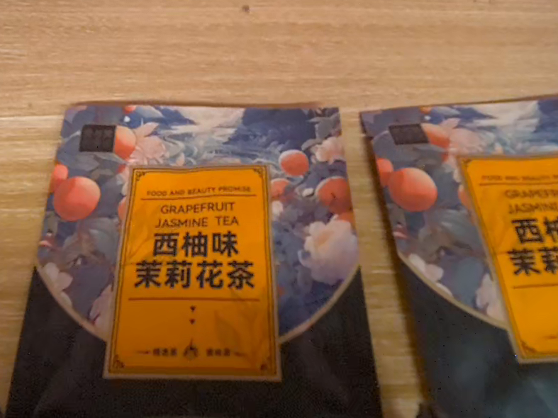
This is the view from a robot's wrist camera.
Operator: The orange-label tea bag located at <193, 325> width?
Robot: Maybe 3.8 cm.
